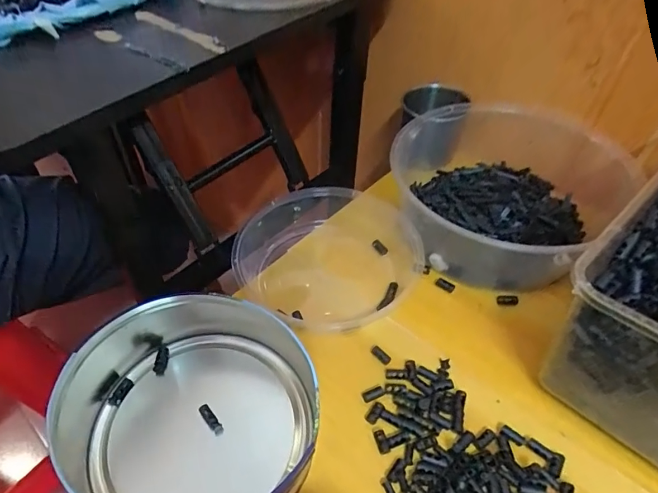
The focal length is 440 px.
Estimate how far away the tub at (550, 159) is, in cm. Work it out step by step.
Edges: (393, 176), (644, 176)
Real span ≈ 27.6 cm
Span in pixels = 644 − 393 = 251 px
Distance = focal length × real span / span in pixels = 440 × 27.6 / 251 = 48.4 cm
